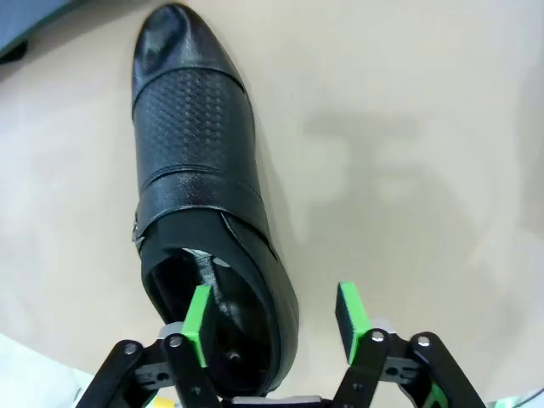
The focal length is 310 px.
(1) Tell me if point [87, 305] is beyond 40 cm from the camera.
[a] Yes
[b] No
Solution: [b] No
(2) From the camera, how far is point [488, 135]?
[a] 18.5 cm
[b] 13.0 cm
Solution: [a] 18.5 cm
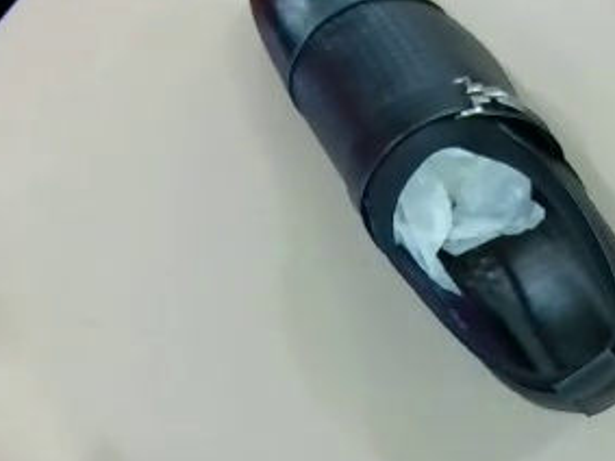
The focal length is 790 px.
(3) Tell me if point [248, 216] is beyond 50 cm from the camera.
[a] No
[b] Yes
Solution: [a] No
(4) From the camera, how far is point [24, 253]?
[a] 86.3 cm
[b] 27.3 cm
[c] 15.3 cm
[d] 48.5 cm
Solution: [d] 48.5 cm
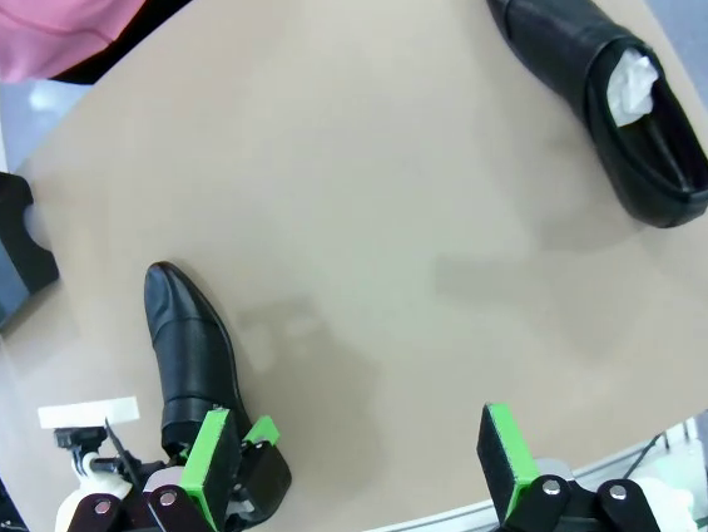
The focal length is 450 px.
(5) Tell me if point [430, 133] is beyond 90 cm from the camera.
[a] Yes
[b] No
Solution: [b] No
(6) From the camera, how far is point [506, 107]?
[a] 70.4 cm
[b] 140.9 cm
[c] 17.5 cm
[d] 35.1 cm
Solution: [d] 35.1 cm
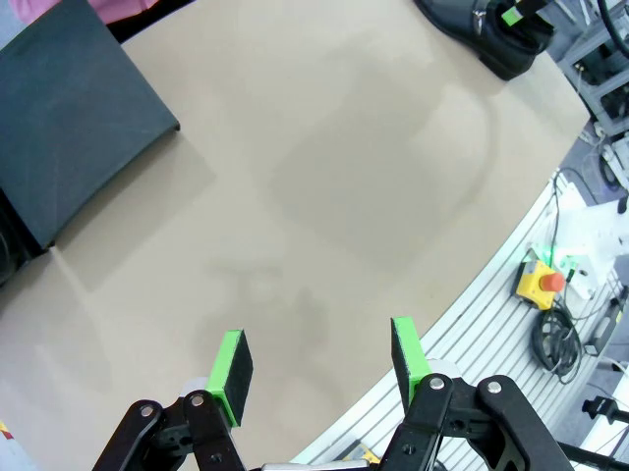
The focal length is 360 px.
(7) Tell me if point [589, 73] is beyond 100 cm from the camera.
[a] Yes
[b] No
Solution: [a] Yes
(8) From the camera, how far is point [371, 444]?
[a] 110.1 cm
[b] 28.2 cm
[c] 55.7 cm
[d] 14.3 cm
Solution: [c] 55.7 cm
